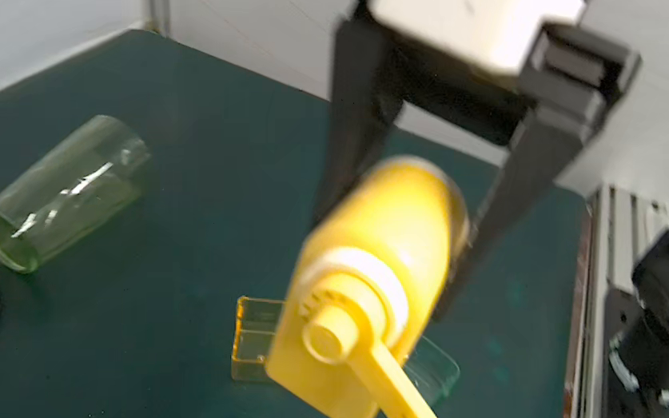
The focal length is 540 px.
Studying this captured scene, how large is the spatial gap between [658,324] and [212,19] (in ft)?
2.399

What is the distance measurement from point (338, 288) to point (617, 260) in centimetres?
56.7

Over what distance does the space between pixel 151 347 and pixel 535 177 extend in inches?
14.60

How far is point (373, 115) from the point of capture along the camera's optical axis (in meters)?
0.200

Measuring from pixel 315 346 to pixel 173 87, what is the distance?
0.659 m

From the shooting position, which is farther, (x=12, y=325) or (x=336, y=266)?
(x=12, y=325)

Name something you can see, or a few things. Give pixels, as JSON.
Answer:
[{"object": "yellow tray", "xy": [254, 336]}, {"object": "green glass", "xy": [62, 191]}]

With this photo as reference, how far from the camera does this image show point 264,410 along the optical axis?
424mm

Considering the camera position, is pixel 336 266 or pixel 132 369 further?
pixel 132 369

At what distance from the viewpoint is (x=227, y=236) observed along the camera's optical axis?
559mm

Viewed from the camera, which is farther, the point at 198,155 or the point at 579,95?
the point at 198,155

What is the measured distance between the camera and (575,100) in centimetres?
16.4

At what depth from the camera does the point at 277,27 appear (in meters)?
0.823

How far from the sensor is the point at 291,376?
7.43 inches

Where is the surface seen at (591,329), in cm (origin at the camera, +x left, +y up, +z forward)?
(-26.5, -11.7, 53.5)

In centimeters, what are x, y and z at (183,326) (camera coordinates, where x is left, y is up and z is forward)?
(12.8, -9.5, 47.1)

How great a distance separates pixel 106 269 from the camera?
1.657 feet

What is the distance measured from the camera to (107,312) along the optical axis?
0.472m
